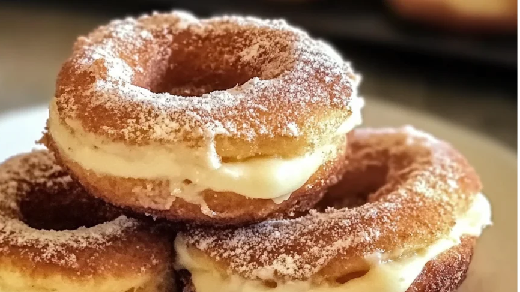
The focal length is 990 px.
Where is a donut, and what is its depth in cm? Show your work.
Position in the image: (202, 117)
Edges: (51, 113), (358, 122)
Size in the image = √((358 - 51)² + (122 - 113)²) = 307 px
Physical size ≈ 8.6 cm
Distance from the camera = focal length · physical size / size in the image = 990 · 8.6 / 307 = 27.7 cm
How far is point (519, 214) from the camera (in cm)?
34.3
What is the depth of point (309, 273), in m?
0.27
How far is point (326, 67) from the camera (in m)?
0.29
